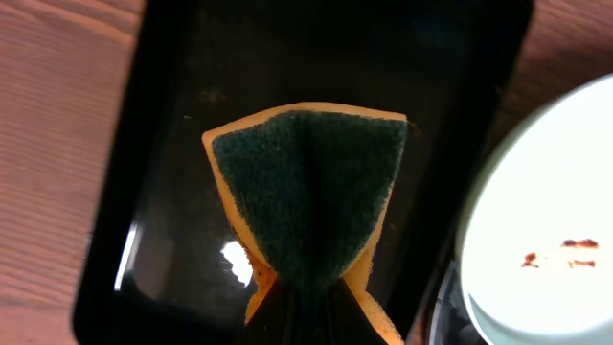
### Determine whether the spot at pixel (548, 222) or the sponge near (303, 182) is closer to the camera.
the sponge near (303, 182)

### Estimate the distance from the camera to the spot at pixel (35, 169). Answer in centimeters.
about 19.8 centimeters

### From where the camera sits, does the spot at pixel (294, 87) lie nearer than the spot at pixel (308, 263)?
no

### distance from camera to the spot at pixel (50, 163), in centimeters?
about 19.8 centimeters

